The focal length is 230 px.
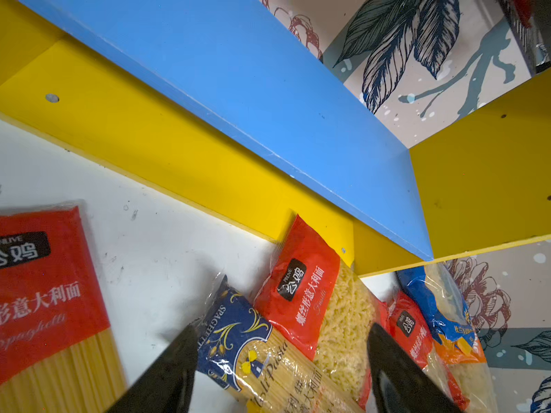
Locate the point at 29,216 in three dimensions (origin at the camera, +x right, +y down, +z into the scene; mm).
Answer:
(-191, 7, 186)

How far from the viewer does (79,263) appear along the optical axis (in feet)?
0.64

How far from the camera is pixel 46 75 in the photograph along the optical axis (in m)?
0.24

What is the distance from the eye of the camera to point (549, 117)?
26.6 centimetres

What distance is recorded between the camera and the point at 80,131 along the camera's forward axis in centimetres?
23.8

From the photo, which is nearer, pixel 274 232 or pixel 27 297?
pixel 27 297

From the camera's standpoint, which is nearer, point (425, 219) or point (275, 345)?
point (275, 345)

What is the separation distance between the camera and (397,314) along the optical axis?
1.341 feet

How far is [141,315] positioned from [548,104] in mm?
507

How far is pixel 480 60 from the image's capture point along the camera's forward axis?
19.21 inches

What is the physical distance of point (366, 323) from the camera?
13.38 inches

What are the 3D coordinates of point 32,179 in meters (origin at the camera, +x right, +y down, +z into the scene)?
(-0.217, -0.023, 0.213)

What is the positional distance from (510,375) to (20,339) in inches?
36.64

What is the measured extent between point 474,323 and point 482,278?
125 mm

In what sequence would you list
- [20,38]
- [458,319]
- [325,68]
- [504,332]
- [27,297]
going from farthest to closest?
[504,332] → [458,319] → [325,68] → [20,38] → [27,297]

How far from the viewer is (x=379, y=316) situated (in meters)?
0.36

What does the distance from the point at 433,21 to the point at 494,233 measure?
406 millimetres
